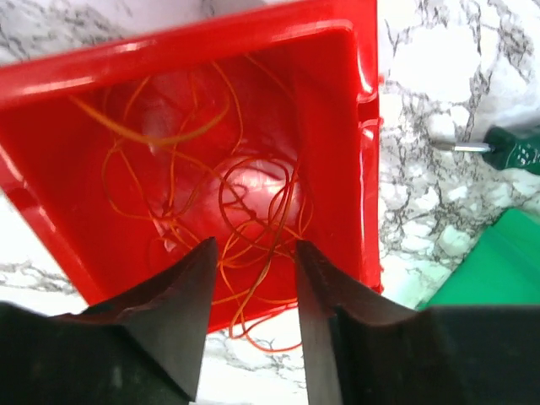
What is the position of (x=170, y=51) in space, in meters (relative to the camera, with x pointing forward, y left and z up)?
(0.087, 0.027, 0.041)

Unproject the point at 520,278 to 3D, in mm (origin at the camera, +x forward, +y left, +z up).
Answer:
(230, -174, -50)

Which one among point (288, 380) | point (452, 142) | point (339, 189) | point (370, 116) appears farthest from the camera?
point (288, 380)

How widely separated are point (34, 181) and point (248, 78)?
0.352ft

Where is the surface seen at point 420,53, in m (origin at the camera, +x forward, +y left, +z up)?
(0.180, -0.082, 0.084)

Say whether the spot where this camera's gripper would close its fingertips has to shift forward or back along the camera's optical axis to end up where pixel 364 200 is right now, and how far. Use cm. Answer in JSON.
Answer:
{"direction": "back", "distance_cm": 2.3}

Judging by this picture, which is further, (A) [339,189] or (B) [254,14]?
(A) [339,189]

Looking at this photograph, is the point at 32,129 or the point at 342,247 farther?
the point at 342,247

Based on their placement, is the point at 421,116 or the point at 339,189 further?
the point at 421,116

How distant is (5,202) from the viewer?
17.7cm

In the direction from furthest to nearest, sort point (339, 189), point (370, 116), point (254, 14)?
point (339, 189), point (370, 116), point (254, 14)

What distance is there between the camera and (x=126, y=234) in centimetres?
15.4

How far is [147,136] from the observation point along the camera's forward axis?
0.171 meters

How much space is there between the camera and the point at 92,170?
5.33 inches

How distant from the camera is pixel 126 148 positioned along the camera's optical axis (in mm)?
172

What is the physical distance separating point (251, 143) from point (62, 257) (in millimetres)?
109

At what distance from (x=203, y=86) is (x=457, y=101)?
0.152 metres

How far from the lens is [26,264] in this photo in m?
0.200

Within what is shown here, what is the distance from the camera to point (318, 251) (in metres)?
0.127

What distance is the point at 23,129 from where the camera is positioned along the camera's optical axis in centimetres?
9.6

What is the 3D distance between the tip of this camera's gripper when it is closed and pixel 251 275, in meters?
0.077

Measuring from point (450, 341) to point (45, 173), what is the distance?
0.118 m

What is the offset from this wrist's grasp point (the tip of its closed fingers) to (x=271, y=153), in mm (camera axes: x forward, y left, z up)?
(43, -6, 50)

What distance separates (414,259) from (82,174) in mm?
244

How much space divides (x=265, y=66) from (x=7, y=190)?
121 millimetres

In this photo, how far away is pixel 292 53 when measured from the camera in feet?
0.525

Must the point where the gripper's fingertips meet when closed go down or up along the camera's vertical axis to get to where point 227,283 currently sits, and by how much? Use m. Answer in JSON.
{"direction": "down", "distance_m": 0.030}
